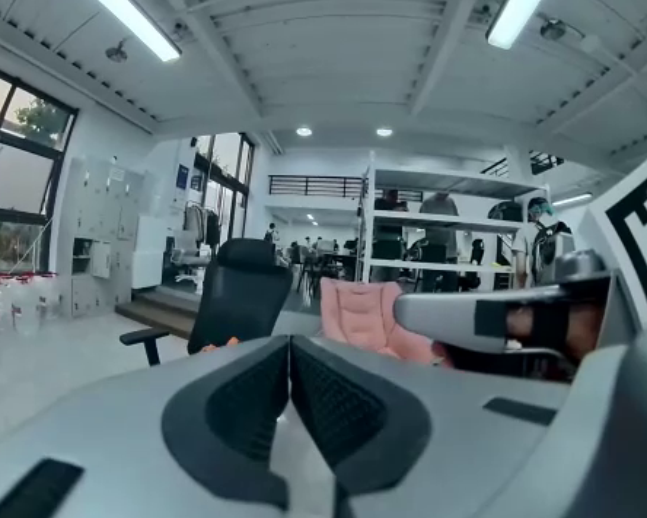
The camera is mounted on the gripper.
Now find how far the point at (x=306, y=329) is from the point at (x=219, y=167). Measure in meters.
4.284

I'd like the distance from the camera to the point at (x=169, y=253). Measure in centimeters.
307.5

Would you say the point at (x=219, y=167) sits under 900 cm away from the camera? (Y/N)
Y

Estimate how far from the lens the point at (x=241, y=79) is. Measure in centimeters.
173.2

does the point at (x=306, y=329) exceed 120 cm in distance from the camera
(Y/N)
Y

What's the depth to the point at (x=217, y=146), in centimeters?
446.2

